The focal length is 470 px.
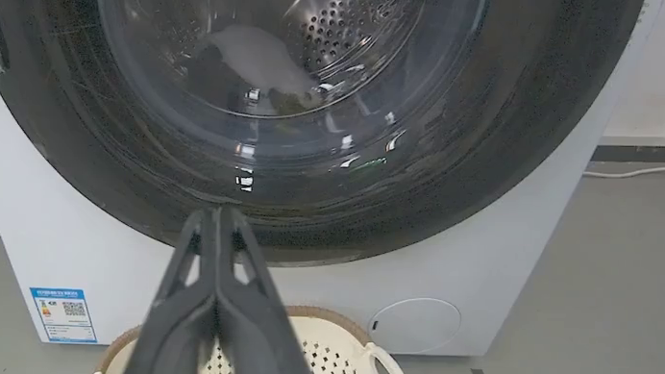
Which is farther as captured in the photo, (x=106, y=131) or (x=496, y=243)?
(x=496, y=243)

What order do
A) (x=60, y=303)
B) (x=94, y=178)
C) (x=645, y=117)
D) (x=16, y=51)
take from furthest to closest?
(x=645, y=117) → (x=60, y=303) → (x=94, y=178) → (x=16, y=51)

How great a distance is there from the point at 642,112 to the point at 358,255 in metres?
0.957

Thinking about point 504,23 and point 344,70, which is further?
point 344,70

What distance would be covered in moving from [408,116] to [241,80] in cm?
16.1

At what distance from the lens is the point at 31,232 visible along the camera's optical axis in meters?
0.467

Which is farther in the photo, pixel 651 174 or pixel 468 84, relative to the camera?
pixel 651 174

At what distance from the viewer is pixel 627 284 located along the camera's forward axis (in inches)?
35.20

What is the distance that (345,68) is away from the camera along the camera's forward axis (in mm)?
465

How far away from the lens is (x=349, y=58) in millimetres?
461

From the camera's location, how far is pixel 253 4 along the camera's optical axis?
1.381 feet

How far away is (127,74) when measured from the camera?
0.401 meters

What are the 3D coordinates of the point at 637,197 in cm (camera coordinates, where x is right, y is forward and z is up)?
(62.3, 111.7, -2.3)

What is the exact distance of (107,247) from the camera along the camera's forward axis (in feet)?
1.624

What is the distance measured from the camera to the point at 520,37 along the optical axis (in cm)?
39.1

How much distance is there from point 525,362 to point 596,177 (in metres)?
0.592

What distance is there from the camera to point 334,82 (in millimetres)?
470

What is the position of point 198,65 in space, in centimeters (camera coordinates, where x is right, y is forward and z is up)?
(-12.7, 43.5, 11.6)

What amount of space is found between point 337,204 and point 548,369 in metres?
0.469

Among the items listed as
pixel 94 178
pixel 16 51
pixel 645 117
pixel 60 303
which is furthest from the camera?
pixel 645 117

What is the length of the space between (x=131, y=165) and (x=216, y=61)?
13.0 centimetres

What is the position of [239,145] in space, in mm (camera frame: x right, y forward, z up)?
(-94, 470, 41)

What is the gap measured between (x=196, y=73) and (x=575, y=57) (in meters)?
0.310
